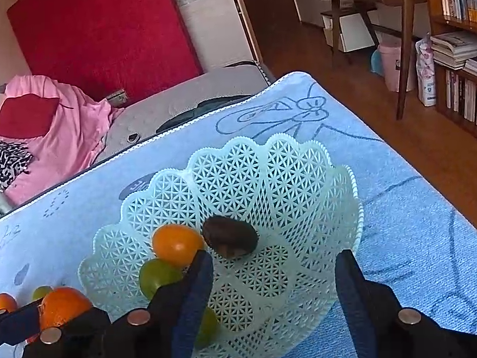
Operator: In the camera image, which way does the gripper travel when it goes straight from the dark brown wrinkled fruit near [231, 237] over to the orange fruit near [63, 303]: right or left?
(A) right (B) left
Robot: (B) left
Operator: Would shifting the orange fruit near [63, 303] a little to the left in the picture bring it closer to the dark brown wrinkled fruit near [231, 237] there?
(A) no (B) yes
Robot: (A) no
